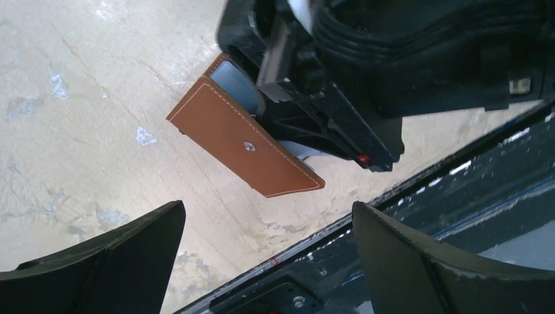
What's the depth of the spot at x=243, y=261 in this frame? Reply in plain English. The camera is 12.4 inches from the spot at x=243, y=261.
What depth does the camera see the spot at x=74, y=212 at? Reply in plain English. The depth is 11.0 inches.
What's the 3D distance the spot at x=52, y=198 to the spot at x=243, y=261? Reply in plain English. About 7.9 inches.
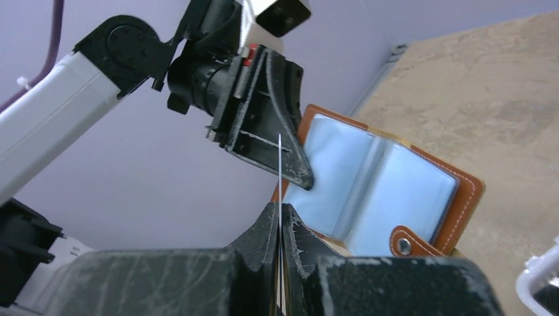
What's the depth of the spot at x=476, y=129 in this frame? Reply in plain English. The camera is 17.8 inches from the spot at x=476, y=129.
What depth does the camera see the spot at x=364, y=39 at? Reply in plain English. The depth is 31.7 inches.
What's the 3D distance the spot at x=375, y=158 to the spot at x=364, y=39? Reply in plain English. About 27.9 inches.
